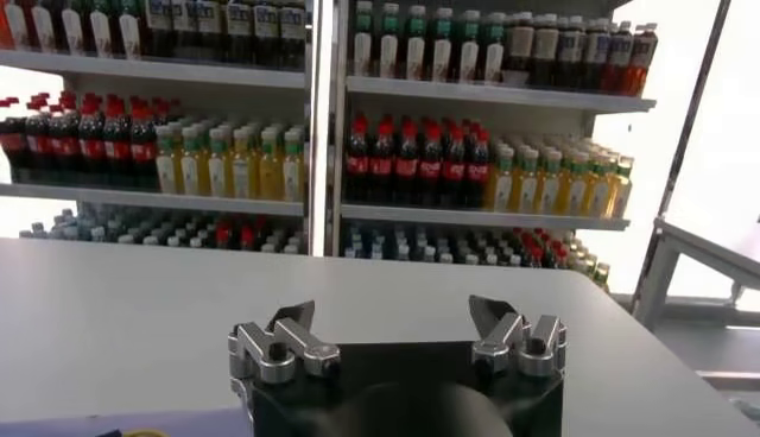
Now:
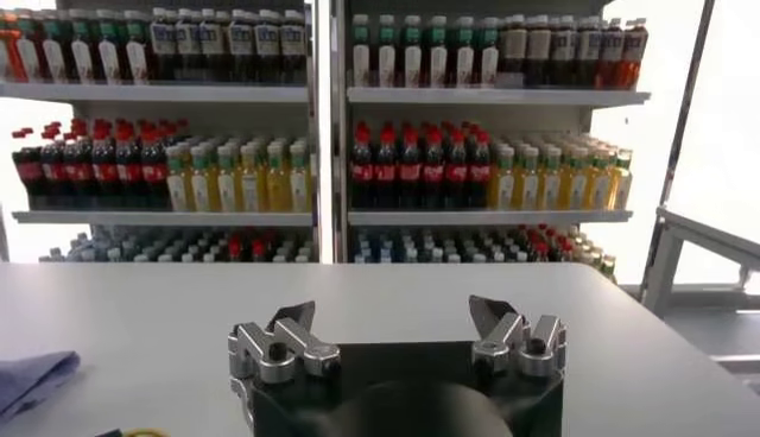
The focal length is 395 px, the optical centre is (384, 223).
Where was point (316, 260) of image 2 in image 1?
[306, 252]
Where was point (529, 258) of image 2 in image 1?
[522, 262]
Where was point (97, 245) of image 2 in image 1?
[82, 222]
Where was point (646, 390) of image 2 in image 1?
[636, 410]
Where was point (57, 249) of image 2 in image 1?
[40, 225]
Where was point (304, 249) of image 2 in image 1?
[294, 240]
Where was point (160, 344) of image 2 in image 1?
[125, 332]
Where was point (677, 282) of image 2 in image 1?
[670, 294]
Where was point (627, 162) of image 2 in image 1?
[628, 170]
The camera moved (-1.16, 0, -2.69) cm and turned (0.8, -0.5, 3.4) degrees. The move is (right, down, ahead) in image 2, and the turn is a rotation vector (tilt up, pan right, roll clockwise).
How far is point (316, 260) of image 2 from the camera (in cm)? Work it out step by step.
Same point in image 1: (306, 252)
Lens distortion: small
Corrected for the turn = (306, 252) rotated by (-0.8, 0.5, -3.4) degrees = (312, 262)
Shift in x = 312 - 316 = -4 px, too small to triangulate
Estimated depth ≈ 111.1 cm
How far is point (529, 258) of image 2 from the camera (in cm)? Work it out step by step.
Same point in image 1: (522, 262)
Lens distortion: small
Corrected for the turn = (522, 262) rotated by (-0.8, 0.5, -3.4) degrees = (528, 259)
Shift in x = 528 - 529 = -1 px, too small to triangulate
Estimated depth ≈ 125.0 cm
